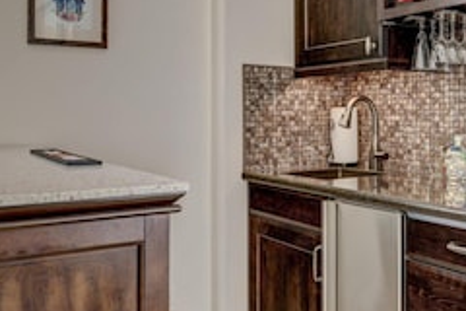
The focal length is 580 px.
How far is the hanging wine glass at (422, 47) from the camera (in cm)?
247.1
